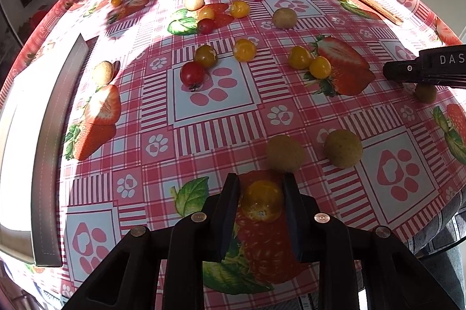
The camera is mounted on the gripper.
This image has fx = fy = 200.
Suppose a hand passes sideways just in front of the lens, blocking the yellow tomato at (x=319, y=67) earlier than the small round red tomato at (x=192, y=74). From which side, left or right, did it enter? -> Right
Which direction word would mislead someone about where the small round red tomato at (x=192, y=74) is relative to the yellow tomato at (x=319, y=67), left or right? -> Right
